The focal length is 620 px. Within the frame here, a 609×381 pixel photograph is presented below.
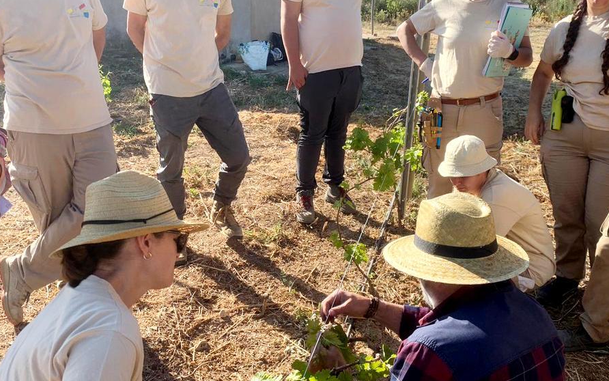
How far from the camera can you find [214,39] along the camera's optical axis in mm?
4472

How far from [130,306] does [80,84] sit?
80.0 inches

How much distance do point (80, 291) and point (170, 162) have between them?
2.60m

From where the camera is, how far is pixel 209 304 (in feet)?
13.4

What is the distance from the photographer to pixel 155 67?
4.24 meters

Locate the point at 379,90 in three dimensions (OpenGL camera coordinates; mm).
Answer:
(1151, 1520, -9491)

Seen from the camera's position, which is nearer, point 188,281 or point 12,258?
point 12,258

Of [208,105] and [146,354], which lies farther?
[208,105]

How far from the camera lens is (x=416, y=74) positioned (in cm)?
476

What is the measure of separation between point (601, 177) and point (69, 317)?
311 centimetres

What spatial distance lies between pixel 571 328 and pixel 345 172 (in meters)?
2.77

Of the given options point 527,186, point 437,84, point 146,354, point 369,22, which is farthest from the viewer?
point 369,22

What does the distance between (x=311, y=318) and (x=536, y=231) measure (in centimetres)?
126

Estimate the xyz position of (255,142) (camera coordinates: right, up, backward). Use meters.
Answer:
(-0.55, 0.55, -7.16)

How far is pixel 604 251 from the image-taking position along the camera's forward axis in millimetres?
3367

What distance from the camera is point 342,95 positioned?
4779 millimetres

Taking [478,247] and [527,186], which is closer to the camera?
[478,247]

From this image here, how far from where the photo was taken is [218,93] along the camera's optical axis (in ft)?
14.3

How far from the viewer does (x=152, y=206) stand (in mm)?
1907

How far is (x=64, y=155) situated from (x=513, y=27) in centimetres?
280

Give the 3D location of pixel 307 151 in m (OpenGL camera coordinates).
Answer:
(0.03, 0.30, -4.87)

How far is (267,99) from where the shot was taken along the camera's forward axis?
28.6ft

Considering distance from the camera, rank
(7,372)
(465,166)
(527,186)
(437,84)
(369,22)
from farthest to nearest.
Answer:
1. (369,22)
2. (527,186)
3. (437,84)
4. (465,166)
5. (7,372)
